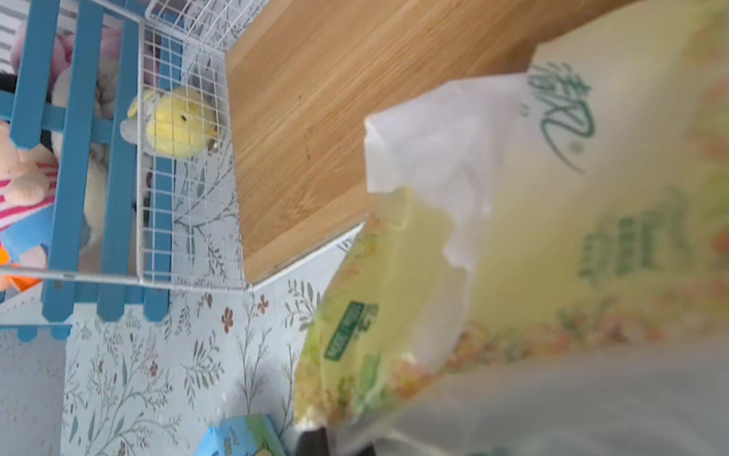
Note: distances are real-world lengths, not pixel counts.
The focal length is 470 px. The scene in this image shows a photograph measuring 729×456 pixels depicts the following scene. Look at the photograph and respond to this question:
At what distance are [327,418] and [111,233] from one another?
380mm

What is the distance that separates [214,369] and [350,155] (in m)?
0.20

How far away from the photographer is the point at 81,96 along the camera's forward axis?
0.40 meters

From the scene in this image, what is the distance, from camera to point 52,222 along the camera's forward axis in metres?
0.37

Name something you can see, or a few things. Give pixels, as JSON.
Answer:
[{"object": "pack", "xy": [611, 218]}]

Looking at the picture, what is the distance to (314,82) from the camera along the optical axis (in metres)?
0.30

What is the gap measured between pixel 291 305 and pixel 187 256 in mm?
161

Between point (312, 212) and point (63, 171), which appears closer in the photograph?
point (312, 212)

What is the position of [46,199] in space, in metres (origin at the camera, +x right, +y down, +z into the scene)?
(-0.284, -0.024, 0.394)

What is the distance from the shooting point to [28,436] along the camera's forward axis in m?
0.63

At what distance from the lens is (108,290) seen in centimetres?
38.7

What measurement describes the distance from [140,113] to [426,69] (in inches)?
10.01

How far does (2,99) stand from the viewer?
355 mm

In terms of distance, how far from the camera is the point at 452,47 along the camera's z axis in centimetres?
22.6

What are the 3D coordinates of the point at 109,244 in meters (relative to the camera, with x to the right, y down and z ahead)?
(-0.225, 0.013, 0.397)

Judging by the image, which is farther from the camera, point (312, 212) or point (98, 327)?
point (98, 327)

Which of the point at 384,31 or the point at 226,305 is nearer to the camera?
the point at 384,31

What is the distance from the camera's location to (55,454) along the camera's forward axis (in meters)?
0.65
